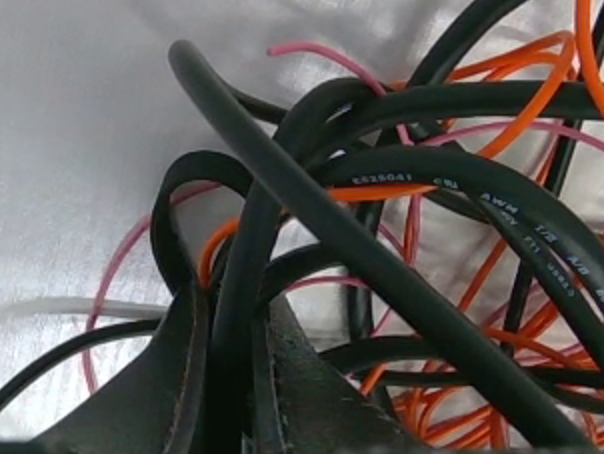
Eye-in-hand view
Between the surface at x=571, y=219 and the surface at x=245, y=7, what's closest to the camera?
(A) the surface at x=245, y=7
(B) the surface at x=571, y=219
(B)
Find the distance between the surface at x=589, y=311 and the camera.
(A) 7 cm
(B) 13 cm
(C) 24 cm
(D) 3 cm
(B)
Which is closer to the camera if you compare the surface at x=241, y=381 and the surface at x=199, y=391?
(A) the surface at x=241, y=381
(B) the surface at x=199, y=391
(B)
hey which is further back, the surface at x=235, y=407 or the surface at x=25, y=147
(A) the surface at x=235, y=407
(B) the surface at x=25, y=147
(B)
